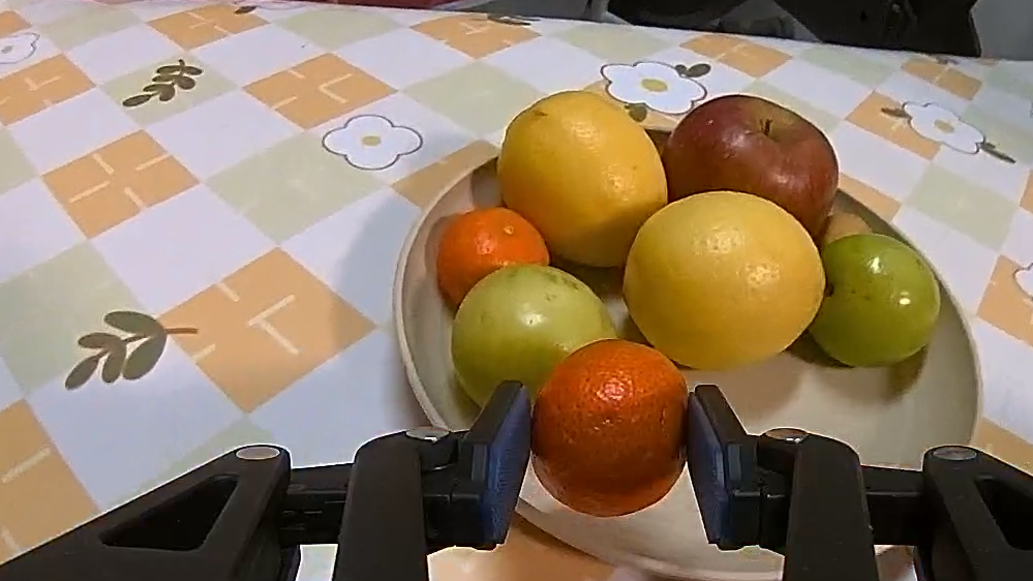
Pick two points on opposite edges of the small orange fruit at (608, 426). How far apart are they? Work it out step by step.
Physical size ≈ 3.7 cm
Edges: (603, 518), (614, 338)
Size in the image = √((614 − 603)² + (518 − 338)²) = 180 px
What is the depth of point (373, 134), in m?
0.332
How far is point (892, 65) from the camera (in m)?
0.495
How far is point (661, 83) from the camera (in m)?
0.413
